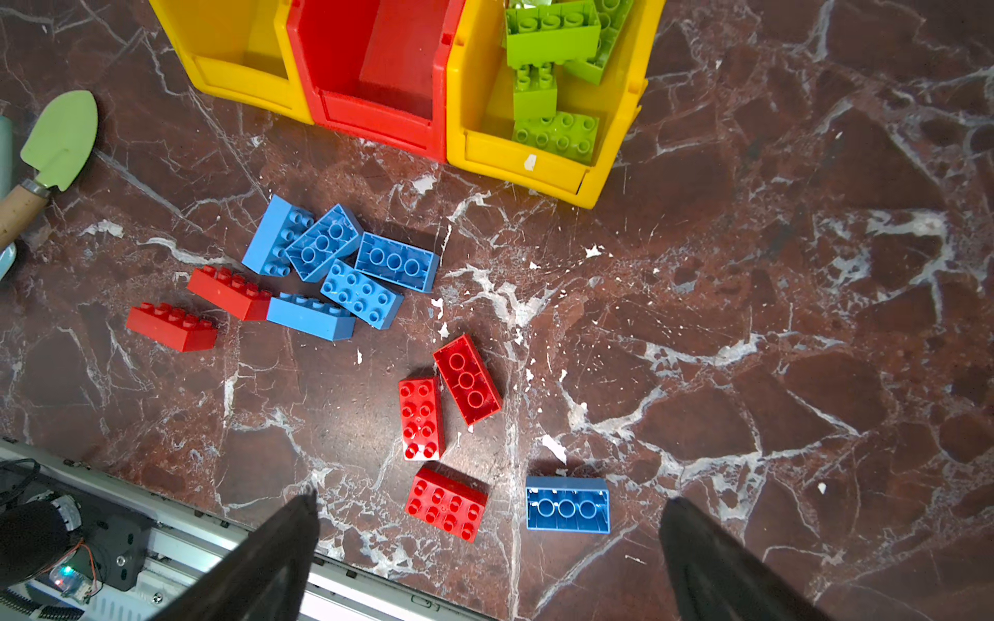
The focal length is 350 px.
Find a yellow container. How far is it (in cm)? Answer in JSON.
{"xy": [229, 37], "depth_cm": 31.7}
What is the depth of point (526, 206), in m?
0.300
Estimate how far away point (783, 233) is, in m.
0.271
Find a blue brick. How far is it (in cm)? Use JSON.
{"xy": [567, 503], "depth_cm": 28.3}
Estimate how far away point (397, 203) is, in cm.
31.7
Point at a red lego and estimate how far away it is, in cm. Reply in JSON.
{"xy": [450, 505], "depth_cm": 29.0}
